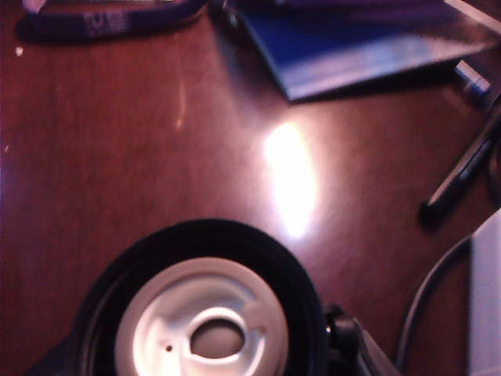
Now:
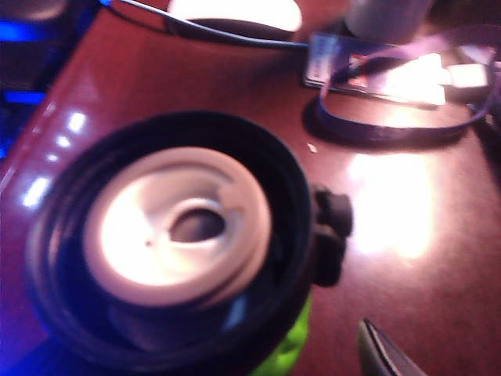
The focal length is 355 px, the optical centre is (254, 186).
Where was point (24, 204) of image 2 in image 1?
out of view
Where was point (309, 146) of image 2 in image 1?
[16, 50]
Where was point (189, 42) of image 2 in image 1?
out of view
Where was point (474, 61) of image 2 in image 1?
out of view
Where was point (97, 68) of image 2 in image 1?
out of view
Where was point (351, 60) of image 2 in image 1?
out of view
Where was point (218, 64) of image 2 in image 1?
out of view
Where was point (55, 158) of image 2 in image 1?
out of view
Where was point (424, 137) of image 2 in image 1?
[150, 25]
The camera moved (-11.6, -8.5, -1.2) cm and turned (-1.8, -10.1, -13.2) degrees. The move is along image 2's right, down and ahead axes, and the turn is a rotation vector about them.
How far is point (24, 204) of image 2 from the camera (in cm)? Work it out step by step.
Same point in image 1: out of view, so can't triangulate
Depth ~ 19.9 cm
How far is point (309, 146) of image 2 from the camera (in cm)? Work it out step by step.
Same point in image 1: (16, 50)
Lens distortion: small
Corrected for the turn = (16, 50) rotated by (1.8, 10.1, 13.2) degrees = (129, 9)
Parallax in x = 129 - 309 = -180 px
Pixels from centre = 129 - 254 = -125 px
Depth = (focal length * move right - pixels from centre * move ahead) / parallax = (355 * (-11.6) - (-125) * (-1.2)) / (-180) = (-4118 - 150) / (-180) = -4268 / (-180) = 23.7 cm
